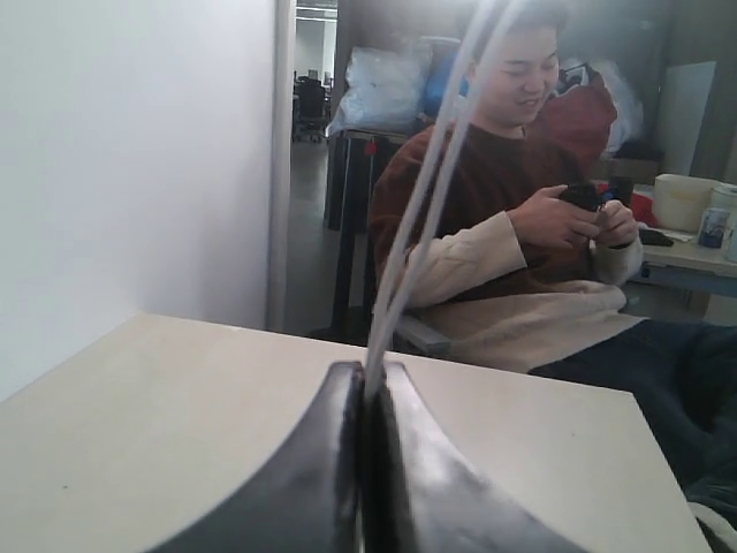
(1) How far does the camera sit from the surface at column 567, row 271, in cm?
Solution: approx. 107.0 centimetres
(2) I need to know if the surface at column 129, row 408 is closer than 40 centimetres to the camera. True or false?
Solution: false
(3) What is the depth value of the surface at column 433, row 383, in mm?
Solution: approx. 702 millimetres
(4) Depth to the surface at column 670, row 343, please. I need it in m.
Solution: approx. 0.999 metres
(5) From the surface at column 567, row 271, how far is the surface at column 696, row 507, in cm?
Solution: approx. 52.8 centimetres
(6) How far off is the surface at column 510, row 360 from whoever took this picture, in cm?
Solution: approx. 95.4 centimetres
